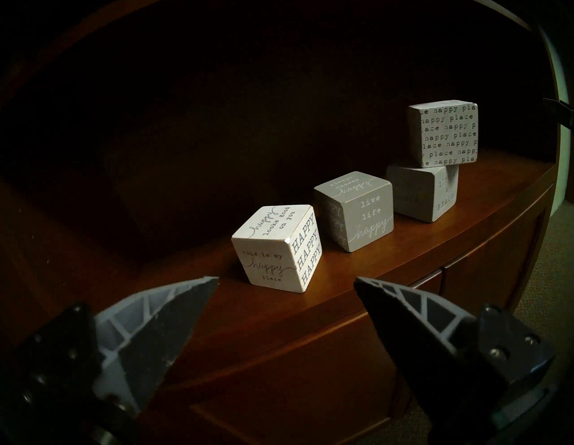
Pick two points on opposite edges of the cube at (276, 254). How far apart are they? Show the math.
Actual span ~ 10.4 cm
Edges: (275, 205), (278, 289)
Span in pixels = sqrt((278 - 275)**2 + (289 - 205)**2) = 84 px
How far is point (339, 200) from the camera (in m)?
0.260
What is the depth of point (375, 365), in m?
0.329
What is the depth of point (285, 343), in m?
0.239
